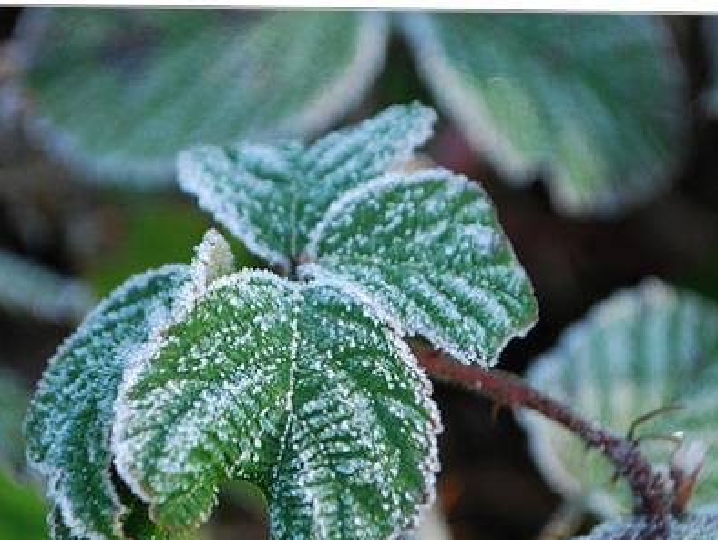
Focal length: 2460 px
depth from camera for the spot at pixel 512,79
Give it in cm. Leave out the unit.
41.7
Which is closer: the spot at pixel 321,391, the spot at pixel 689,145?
spot at pixel 321,391
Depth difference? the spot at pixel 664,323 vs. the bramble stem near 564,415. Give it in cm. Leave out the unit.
10.0
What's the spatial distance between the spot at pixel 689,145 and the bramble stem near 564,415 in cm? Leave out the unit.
15.0
